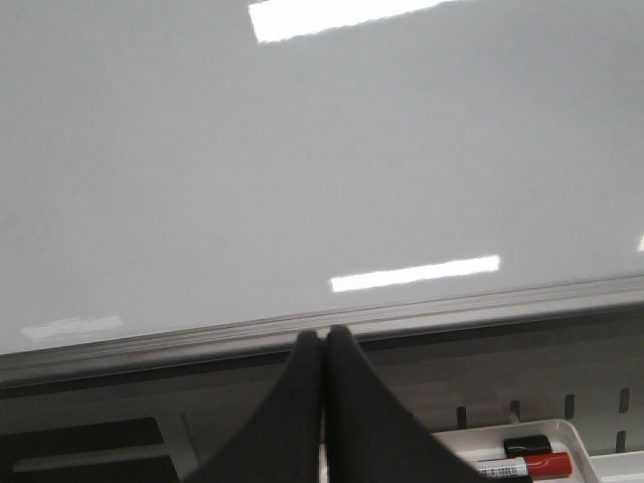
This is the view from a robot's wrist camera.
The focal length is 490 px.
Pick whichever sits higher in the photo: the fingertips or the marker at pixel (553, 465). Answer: The fingertips are higher in the photo.
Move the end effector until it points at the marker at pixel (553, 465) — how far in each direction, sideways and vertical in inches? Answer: Shift 6.5 inches right and 8.3 inches down.
